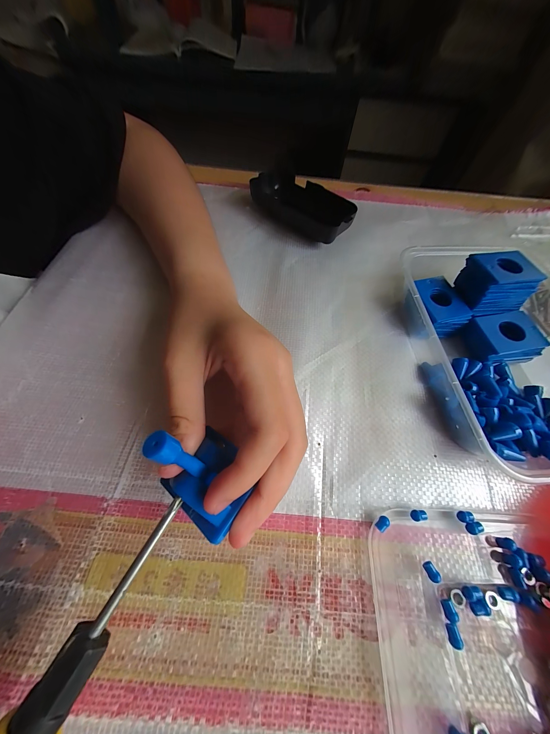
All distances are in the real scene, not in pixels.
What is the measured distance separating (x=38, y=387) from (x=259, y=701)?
20.2 cm

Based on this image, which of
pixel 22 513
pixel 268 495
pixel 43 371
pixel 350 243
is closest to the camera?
pixel 268 495

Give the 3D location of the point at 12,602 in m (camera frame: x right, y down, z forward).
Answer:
(-0.119, 0.106, 0.105)

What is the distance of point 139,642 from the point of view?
0.339 feet

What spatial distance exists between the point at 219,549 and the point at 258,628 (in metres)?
0.037

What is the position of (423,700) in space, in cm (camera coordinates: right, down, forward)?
(6.3, 14.2, 9.8)

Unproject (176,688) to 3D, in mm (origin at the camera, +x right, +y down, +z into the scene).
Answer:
(-41, 135, 97)

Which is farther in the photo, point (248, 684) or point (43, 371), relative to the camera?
point (43, 371)

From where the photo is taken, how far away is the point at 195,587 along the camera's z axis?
110 millimetres

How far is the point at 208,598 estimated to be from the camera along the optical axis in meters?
0.109

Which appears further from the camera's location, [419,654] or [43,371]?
[43,371]

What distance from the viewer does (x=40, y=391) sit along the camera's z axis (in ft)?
0.490

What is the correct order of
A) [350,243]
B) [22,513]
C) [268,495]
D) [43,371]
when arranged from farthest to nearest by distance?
[350,243] → [43,371] → [22,513] → [268,495]

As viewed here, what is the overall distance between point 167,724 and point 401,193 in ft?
1.514

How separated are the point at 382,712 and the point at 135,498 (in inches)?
5.66

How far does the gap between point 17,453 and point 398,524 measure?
219mm

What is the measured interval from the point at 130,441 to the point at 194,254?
12.6 cm

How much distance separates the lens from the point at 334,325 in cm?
19.0

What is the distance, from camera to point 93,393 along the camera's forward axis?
152 mm

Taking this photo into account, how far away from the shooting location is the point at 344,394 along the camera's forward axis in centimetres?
16.3

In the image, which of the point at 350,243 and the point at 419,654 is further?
the point at 350,243

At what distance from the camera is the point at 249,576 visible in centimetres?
11.4

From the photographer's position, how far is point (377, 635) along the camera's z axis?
0.109 meters
